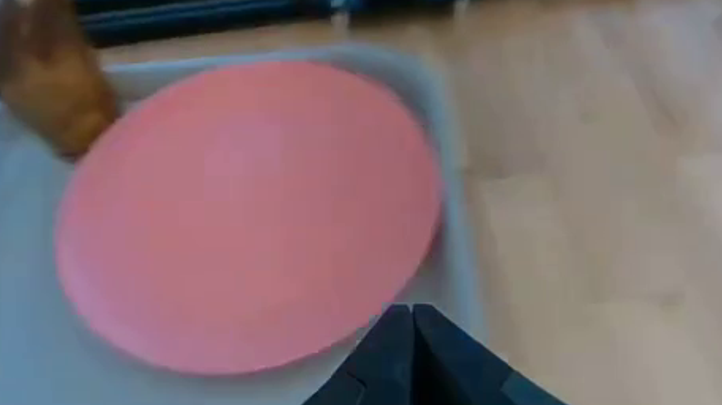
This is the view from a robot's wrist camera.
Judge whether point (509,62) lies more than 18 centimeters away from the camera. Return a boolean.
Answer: True
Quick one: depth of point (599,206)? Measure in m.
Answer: 0.335
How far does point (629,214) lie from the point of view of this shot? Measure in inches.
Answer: 13.0
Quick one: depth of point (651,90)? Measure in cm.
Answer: 39.4
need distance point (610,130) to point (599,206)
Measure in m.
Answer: 0.071
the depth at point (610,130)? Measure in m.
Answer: 0.373
